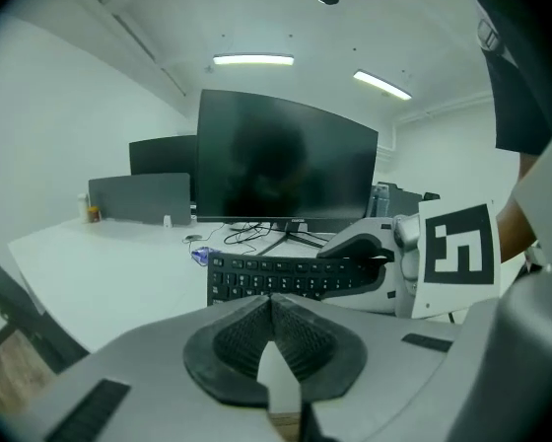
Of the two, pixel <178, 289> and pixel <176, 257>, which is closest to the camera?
Weighing pixel <178, 289> against pixel <176, 257> for camera distance, the nearer is pixel <178, 289>.
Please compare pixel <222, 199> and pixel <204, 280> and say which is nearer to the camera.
Looking at pixel <222, 199> and pixel <204, 280>, what sits nearer the lens is pixel <204, 280>.
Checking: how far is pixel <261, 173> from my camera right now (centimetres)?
Pixel <261, 173> sits 39.6 centimeters from the camera.
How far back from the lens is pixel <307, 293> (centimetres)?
The camera's distance to pixel <307, 293> comes out to 18.5 centimeters.
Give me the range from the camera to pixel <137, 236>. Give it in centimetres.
The camera's distance to pixel <137, 236> comes out to 47.3 centimeters.
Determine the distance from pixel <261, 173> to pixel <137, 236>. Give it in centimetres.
The actual distance between pixel <261, 173> and pixel <137, 236> is close to 57.1 centimeters.
